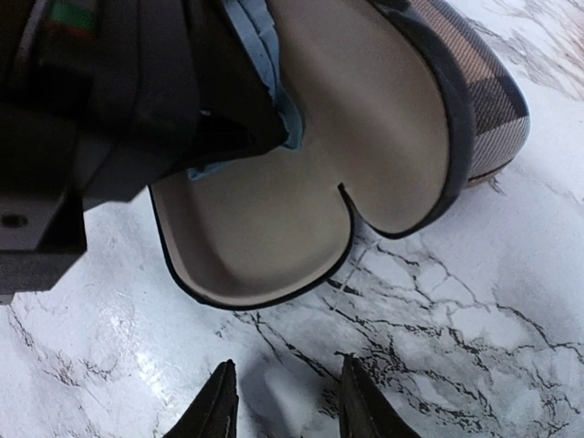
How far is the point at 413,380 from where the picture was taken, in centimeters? Its depth is about 9.3 cm.
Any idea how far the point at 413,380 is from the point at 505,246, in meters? Roughly 0.062 m in a straight line.
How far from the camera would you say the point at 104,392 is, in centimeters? I'd estimate 10.1 cm.
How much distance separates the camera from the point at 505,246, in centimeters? 10.2 cm.
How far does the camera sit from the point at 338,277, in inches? Looks like 4.2 in.
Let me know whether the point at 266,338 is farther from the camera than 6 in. No.
